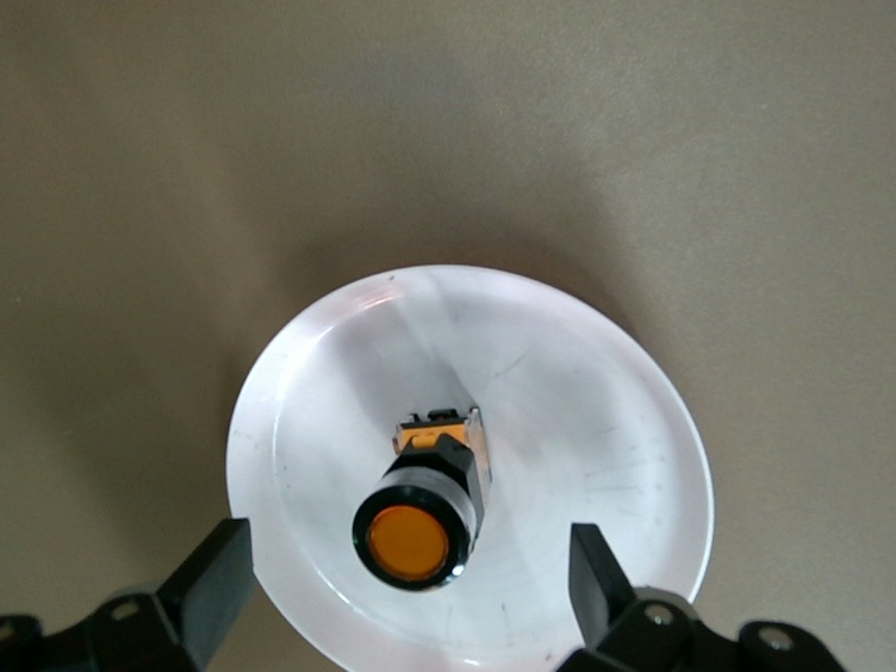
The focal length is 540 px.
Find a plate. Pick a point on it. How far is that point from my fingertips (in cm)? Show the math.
Where the fingertips would meet: pixel (415, 535), depth ≈ 16.4 cm
Plate: pixel (592, 434), depth ≈ 20.5 cm
Forward = object depth − fingertip depth = 20.5 − 16.4 = 4.1 cm
Right of the fingertips ≈ 6.4 cm
Down from the fingertips ≈ -2.3 cm
Straight-line distance = √(forward² + right² + down²) = √(4.1² + 6.4² + (-2.3)²) = 7.9 cm
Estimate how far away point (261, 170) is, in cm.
20.7
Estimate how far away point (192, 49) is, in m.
0.201
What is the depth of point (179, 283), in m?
0.225
